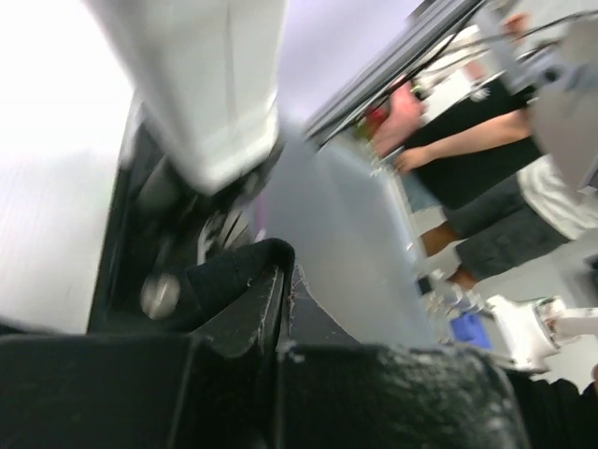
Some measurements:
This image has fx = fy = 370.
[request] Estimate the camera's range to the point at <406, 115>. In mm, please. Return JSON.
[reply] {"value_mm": 1177}
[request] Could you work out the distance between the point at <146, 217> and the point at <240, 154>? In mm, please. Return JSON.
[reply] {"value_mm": 124}
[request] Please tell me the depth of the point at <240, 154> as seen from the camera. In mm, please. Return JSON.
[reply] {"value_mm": 227}
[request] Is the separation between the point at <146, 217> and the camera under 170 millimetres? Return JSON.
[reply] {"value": false}
